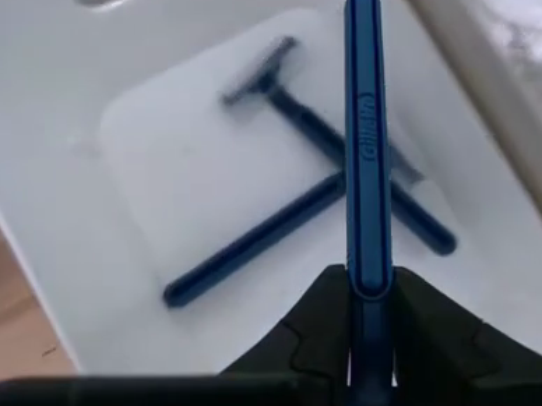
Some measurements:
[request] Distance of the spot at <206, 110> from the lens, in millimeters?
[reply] Roughly 203 millimeters
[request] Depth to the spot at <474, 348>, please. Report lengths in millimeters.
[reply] Roughly 62 millimeters
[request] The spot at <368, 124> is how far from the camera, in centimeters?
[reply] Roughly 10.5 centimeters
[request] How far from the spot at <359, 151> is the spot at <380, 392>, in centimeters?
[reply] Roughly 5.2 centimeters
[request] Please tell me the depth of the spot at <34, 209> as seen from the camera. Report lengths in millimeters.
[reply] Roughly 141 millimeters
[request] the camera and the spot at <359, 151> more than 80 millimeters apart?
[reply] Yes
